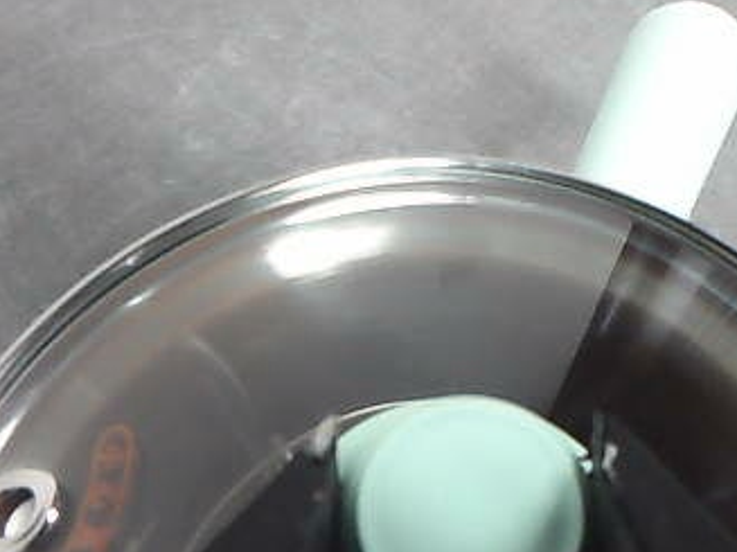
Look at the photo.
### Compared with point (x=361, y=366), is point (x=368, y=50) farther from the camera?
A. Yes B. No
A. Yes

### distance camera point (x=625, y=312)
A. 7 cm B. 11 cm C. 18 cm
C. 18 cm

### Q: distance between point (x=215, y=408) and point (x=625, y=312)?
A. 7 cm B. 14 cm
A. 7 cm

### What distance separates point (x=91, y=526) from the camera?
A. 23 cm B. 16 cm
B. 16 cm

